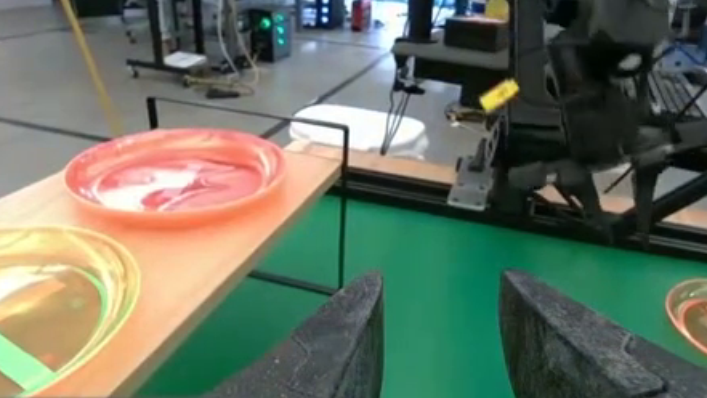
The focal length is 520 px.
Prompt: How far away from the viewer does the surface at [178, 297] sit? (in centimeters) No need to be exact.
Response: Depth: 29 centimeters.

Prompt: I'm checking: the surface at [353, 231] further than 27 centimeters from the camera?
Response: yes

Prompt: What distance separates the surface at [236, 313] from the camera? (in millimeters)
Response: 500 millimeters.

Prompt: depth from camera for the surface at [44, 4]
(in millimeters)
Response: It's about 5675 millimeters away.

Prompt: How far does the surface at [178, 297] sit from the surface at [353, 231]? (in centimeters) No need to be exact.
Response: Best guess: 36 centimeters.

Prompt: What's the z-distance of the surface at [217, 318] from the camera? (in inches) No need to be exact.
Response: About 19 inches from the camera.

